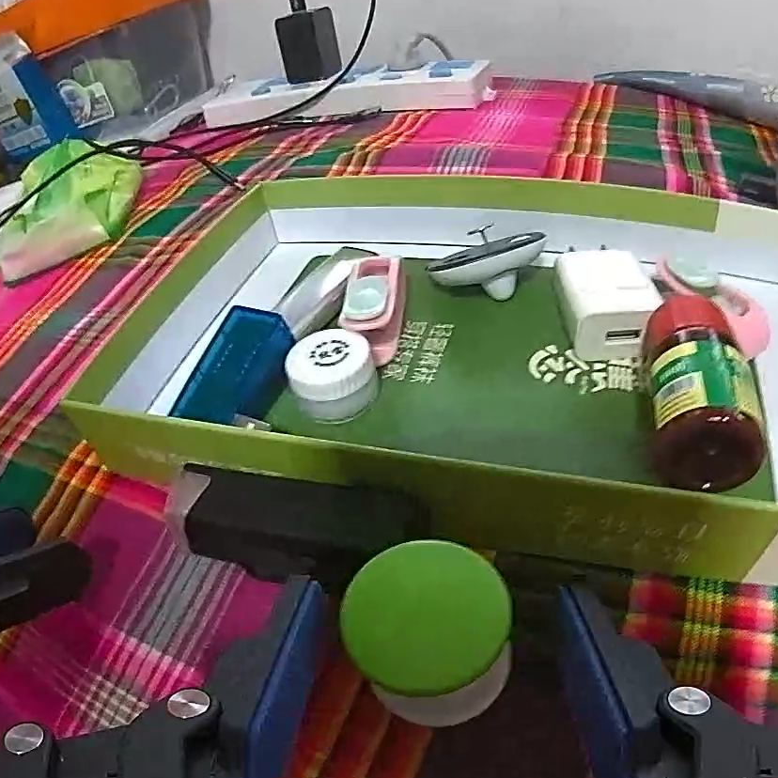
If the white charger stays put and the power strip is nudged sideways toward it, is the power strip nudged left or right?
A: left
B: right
B
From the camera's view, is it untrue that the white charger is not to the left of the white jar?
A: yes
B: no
B
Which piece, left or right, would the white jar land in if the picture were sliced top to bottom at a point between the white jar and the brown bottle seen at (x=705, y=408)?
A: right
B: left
B
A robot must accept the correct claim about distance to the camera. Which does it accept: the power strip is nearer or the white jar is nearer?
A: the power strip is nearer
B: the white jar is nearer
B
